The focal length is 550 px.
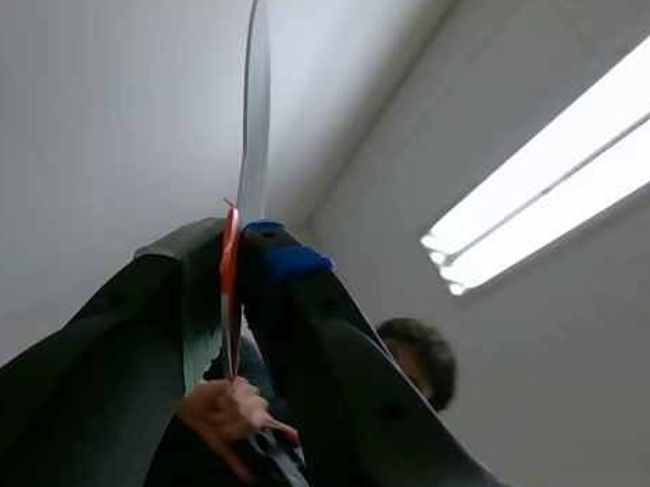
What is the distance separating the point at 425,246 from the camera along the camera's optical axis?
5.927ft

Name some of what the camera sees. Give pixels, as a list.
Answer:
- thin flat pale strip (254, 106)

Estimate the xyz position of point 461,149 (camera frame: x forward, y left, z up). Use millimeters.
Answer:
(1559, -386, 269)

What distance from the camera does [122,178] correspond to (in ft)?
4.88

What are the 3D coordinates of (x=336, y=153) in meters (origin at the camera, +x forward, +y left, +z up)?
(1.920, -0.040, 0.320)

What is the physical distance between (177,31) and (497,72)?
2.614ft

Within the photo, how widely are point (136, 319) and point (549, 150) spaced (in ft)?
4.56

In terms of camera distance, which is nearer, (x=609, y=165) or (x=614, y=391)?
(x=609, y=165)

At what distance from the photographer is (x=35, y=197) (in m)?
1.38

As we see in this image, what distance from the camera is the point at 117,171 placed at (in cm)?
144.5

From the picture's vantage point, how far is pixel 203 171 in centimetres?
163.6

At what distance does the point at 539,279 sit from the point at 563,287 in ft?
0.23

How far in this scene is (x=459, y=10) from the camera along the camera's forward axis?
1.42 metres

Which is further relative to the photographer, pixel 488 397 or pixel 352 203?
pixel 352 203

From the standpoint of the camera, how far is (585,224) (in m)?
1.33

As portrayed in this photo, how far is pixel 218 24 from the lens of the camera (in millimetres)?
1157

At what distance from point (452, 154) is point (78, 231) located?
1.14 metres

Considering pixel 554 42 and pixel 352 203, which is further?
pixel 352 203
